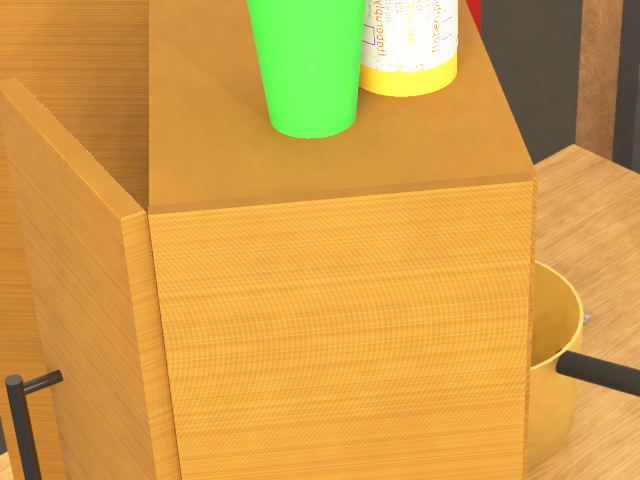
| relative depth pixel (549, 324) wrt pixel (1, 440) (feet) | -3.0 |
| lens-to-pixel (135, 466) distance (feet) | 2.9 |
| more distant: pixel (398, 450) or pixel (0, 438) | pixel (0, 438) |
